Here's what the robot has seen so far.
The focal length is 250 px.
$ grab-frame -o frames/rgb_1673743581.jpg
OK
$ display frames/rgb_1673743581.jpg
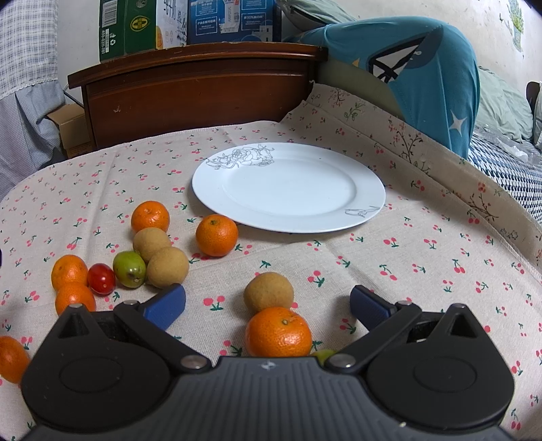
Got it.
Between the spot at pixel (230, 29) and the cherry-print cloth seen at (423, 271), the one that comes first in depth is the cherry-print cloth seen at (423, 271).
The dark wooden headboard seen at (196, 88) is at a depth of 39 cm.
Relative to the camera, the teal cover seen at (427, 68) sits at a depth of 19 cm.
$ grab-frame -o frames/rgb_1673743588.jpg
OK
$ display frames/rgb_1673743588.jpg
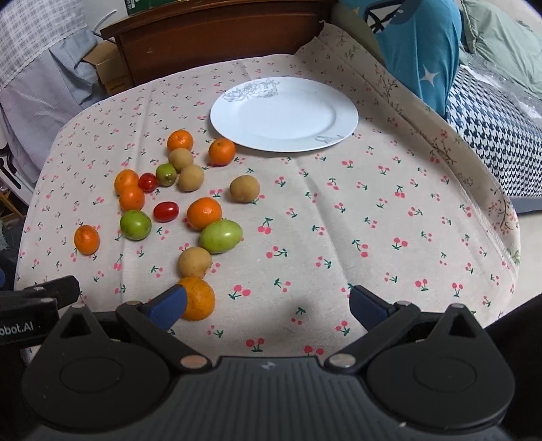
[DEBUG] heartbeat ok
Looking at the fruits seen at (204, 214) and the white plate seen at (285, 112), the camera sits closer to the fruits.
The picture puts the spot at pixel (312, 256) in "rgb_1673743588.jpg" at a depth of 21 cm.
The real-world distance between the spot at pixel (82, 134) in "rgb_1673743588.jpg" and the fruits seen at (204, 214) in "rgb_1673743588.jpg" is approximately 36 cm.
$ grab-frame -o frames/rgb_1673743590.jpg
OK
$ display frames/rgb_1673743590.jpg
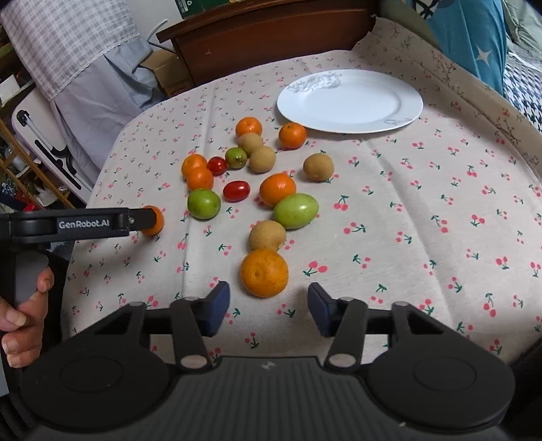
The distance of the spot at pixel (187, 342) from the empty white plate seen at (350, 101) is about 34 cm.
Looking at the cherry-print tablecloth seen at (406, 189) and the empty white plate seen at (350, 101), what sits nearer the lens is the cherry-print tablecloth.
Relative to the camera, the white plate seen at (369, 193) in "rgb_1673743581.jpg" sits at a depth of 24 cm.
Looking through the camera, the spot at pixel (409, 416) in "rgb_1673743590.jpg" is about 3 cm away.
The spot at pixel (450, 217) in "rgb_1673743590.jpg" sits 17 cm from the camera.
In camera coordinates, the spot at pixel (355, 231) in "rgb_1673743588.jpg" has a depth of 22 cm.
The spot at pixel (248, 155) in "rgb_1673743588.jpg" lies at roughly 28 cm from the camera.
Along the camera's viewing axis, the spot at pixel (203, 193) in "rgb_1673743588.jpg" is 26 cm out.
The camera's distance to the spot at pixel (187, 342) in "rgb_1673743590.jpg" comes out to 6 cm.
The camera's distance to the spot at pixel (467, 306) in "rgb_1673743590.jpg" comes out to 13 cm.
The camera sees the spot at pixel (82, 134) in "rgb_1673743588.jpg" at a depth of 35 cm.
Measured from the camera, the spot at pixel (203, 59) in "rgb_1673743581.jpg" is 35 cm away.
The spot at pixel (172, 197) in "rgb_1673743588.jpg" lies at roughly 26 cm from the camera.
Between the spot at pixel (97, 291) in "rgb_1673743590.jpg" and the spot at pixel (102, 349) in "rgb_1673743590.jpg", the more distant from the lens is the spot at pixel (97, 291) in "rgb_1673743590.jpg".
